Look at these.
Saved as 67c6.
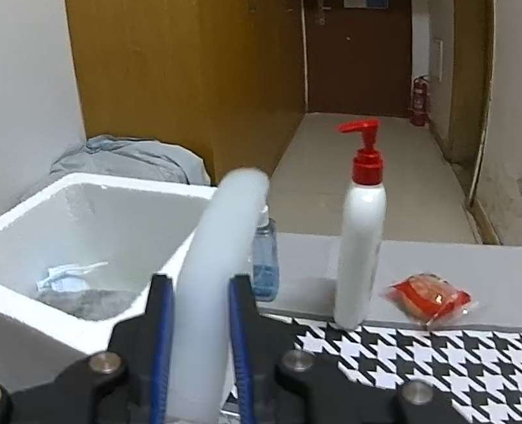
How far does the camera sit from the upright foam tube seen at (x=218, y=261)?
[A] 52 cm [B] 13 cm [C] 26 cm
B
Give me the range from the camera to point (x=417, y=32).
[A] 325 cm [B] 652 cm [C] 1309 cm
A
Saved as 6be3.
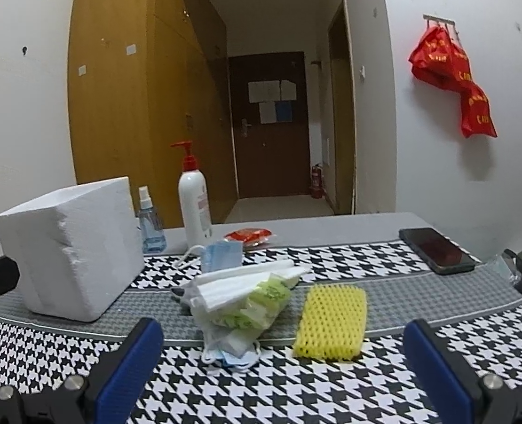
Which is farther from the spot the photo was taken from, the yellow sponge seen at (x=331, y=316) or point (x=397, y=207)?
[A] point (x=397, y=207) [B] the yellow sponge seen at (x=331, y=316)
A
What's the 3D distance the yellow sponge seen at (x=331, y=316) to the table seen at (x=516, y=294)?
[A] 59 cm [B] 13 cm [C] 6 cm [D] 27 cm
D
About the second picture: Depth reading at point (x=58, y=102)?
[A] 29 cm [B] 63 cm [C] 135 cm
C
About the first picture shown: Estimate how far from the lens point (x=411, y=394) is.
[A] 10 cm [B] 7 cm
B
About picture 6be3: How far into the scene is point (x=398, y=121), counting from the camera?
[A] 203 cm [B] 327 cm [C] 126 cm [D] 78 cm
C
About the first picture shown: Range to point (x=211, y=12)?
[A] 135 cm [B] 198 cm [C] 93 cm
A
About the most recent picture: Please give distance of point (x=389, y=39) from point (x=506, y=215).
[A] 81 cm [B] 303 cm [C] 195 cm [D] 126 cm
D
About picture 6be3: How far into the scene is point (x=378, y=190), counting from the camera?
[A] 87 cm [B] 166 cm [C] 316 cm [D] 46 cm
B
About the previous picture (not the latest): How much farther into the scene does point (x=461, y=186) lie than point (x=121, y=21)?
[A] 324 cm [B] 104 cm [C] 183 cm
B
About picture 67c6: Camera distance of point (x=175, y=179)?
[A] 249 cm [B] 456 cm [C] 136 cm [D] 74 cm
C
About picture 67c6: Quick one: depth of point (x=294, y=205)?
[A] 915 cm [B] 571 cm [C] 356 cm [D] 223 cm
D
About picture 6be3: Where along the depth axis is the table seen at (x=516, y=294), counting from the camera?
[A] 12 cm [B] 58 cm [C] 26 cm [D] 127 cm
C
